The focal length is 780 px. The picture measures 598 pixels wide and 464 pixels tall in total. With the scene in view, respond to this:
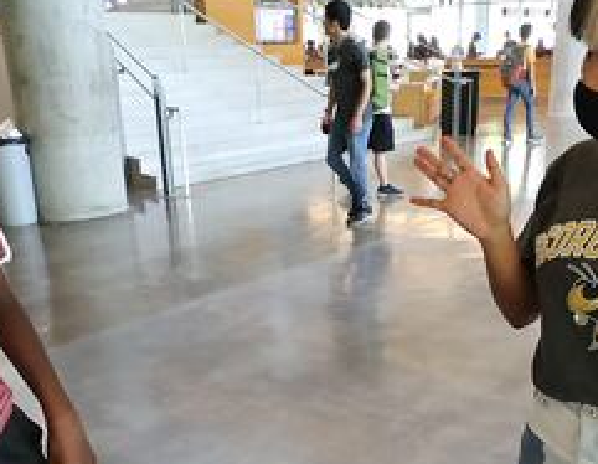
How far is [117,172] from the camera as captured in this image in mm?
7522

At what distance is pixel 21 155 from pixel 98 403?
14.3ft

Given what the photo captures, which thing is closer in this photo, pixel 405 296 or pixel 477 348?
pixel 477 348

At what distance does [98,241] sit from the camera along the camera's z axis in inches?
252

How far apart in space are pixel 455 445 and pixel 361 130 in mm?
3891

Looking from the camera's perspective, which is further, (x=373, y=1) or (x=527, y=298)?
(x=373, y=1)

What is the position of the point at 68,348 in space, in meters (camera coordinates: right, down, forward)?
(-1.24, 0.62, 4.01)

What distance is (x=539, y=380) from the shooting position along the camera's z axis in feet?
4.37

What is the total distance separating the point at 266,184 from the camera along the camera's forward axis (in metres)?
8.78

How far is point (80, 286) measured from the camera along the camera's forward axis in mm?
5149

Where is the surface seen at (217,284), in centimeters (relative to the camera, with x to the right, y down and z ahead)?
(-55, 35, 513)

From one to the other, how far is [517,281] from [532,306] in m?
0.07

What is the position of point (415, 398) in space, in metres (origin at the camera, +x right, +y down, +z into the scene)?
(0.50, 0.74, 3.43)

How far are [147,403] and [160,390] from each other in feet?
0.45

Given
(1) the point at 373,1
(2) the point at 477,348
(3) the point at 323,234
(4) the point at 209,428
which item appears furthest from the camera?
(1) the point at 373,1

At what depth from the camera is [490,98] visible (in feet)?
66.5

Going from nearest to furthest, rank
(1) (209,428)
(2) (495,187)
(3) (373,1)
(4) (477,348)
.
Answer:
1. (2) (495,187)
2. (1) (209,428)
3. (4) (477,348)
4. (3) (373,1)

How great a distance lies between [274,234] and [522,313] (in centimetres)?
500

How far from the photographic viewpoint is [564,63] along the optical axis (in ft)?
47.9

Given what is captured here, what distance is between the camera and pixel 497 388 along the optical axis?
3.55m

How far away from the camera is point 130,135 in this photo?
9118 millimetres

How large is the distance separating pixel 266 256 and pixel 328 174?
3727 millimetres
